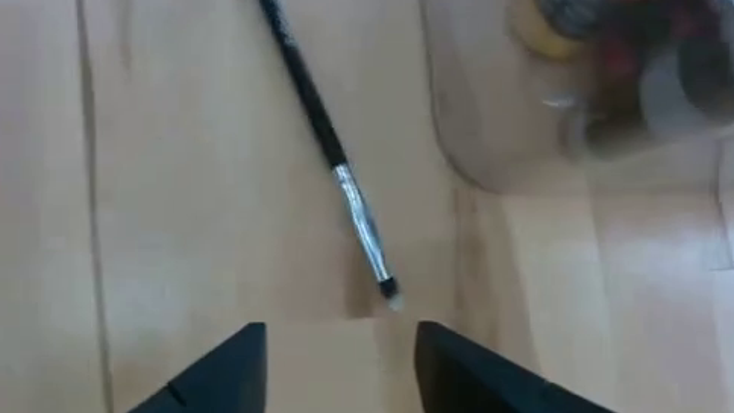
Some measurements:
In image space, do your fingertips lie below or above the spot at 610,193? Below
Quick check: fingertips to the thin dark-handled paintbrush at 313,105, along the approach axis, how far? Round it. 8 cm
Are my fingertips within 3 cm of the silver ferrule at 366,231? No
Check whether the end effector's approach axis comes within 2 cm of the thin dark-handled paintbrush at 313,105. No
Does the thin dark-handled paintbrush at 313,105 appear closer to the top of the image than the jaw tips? Yes
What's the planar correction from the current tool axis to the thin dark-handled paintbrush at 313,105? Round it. 1 cm to the left and 5 cm up
